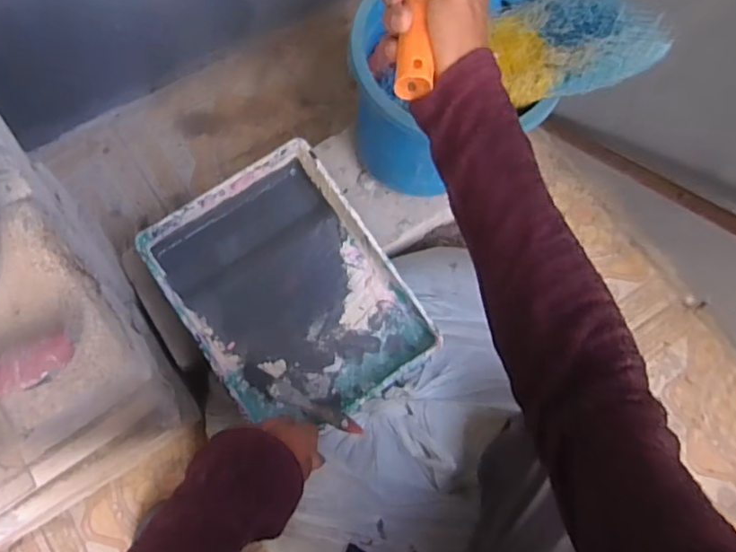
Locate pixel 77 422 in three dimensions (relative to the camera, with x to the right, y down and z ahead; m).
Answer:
(-0.282, 0.142, 0.485)

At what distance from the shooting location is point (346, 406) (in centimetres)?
73.0

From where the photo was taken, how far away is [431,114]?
0.433 m

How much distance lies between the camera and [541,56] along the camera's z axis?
631mm

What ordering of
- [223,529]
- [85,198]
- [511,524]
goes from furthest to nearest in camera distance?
1. [85,198]
2. [511,524]
3. [223,529]

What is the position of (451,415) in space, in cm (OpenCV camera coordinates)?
(10.5, 18.3, 72.9)

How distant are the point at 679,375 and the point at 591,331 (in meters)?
0.641

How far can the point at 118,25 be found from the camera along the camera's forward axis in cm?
82.1

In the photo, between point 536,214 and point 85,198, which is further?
point 85,198

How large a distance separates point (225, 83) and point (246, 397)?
0.617 m

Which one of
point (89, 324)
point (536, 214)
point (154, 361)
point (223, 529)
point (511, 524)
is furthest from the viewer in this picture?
point (154, 361)

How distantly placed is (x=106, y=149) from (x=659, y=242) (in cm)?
97.8

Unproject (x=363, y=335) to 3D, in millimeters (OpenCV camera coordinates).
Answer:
(-10, 83, 758)

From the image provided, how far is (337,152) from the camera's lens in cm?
87.1

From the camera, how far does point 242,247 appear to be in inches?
30.84

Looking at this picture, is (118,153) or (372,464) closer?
(372,464)

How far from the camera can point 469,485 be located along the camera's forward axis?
2.358 feet

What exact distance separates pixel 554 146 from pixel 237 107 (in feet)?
1.901

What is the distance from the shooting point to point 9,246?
456 millimetres

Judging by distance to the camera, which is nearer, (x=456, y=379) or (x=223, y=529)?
(x=223, y=529)

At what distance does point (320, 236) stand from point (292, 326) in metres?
0.139

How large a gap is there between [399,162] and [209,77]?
19.04 inches

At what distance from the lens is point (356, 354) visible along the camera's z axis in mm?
750
